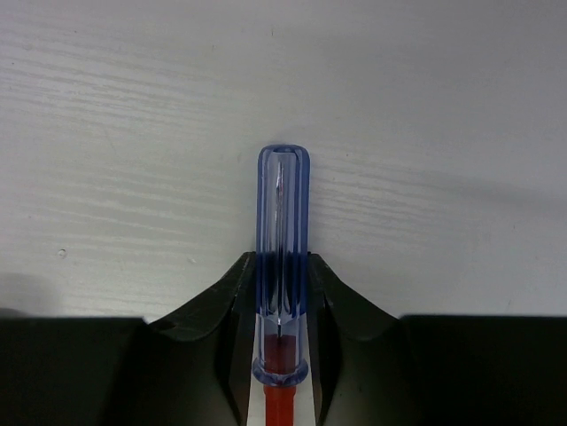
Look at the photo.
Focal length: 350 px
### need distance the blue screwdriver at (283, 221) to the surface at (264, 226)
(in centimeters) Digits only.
0.8

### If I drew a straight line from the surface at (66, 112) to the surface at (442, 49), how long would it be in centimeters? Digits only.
15.3

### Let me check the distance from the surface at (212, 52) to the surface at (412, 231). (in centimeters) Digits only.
11.2

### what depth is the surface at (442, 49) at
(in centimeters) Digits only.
14.2

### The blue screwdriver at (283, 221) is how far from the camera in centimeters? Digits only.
13.3

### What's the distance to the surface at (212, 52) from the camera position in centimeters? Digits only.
13.6

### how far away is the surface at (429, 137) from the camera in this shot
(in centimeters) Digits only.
14.7

